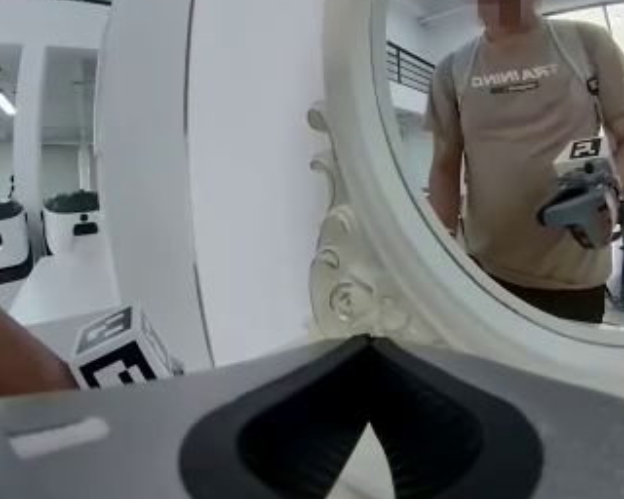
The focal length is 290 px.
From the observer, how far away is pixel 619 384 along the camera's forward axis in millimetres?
137

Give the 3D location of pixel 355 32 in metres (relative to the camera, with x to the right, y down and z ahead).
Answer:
(0.039, -0.230, 0.259)

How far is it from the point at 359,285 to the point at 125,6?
40.02 inches

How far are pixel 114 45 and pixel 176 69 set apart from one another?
0.199m

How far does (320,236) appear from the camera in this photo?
37.0 centimetres

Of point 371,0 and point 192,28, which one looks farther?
point 192,28

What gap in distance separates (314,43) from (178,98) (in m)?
0.653

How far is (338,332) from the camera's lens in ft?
1.233

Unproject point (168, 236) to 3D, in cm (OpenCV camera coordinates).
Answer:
(-43.5, -2.9, 88.4)

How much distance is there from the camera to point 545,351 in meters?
0.182

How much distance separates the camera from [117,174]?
2.504 ft

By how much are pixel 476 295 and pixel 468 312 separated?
0.021 metres

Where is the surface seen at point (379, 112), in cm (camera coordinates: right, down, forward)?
(6.7, -14.3, 27.9)

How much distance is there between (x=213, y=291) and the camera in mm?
870

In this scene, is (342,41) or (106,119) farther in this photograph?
(106,119)

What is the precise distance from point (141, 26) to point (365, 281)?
3.195 ft

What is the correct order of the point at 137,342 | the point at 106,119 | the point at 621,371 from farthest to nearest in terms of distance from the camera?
the point at 106,119 > the point at 137,342 > the point at 621,371

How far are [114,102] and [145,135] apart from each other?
12.9 cm

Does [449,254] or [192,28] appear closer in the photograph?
[449,254]

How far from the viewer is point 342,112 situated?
0.934 feet

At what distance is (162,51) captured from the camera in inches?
29.73

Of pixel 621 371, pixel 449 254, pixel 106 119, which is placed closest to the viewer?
pixel 621 371

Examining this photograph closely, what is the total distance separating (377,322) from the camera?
0.322 metres
